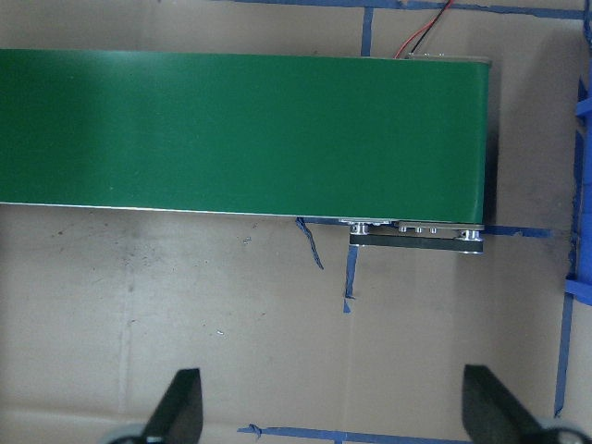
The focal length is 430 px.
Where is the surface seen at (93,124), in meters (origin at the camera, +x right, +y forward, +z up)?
(-0.196, 0.414, 0.094)

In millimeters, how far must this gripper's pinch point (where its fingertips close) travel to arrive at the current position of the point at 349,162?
273

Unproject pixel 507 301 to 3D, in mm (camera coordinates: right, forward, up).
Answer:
(228, 468, -86)

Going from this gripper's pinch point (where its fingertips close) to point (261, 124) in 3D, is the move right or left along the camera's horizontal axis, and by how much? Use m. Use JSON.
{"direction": "left", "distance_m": 0.046}

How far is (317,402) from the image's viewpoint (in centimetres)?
47.5

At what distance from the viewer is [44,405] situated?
19.13 inches

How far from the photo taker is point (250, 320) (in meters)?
0.478

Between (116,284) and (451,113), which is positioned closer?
(451,113)

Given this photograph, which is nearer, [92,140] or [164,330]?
[92,140]

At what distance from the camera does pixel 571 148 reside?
46.4 centimetres

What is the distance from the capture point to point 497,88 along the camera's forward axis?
466 mm

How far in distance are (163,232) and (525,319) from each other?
0.409m

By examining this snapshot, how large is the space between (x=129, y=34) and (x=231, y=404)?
42.9cm

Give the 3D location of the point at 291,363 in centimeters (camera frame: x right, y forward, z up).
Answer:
(-0.7, 47.6, -15.7)

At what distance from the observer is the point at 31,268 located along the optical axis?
485 millimetres

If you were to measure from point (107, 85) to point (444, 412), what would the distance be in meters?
0.486

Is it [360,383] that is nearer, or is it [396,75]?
[396,75]

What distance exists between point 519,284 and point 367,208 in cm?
20.3

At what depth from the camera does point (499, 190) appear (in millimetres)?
467

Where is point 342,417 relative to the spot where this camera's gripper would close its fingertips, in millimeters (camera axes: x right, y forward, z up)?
(38, 314, -158)

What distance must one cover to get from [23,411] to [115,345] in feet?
0.435

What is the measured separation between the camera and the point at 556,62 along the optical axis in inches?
18.26

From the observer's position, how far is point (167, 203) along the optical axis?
0.411m

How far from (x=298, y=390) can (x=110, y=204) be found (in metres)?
0.279

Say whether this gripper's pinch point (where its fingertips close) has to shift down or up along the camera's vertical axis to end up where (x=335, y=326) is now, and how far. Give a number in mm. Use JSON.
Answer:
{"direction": "down", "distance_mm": 58}
